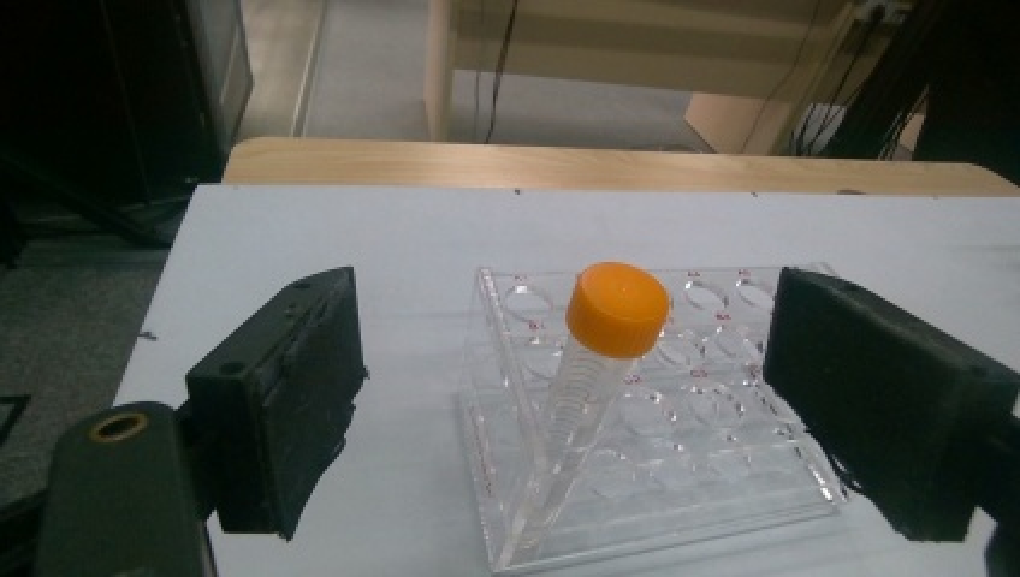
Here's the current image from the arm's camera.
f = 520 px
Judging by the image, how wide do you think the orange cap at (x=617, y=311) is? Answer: About 2.1 cm.
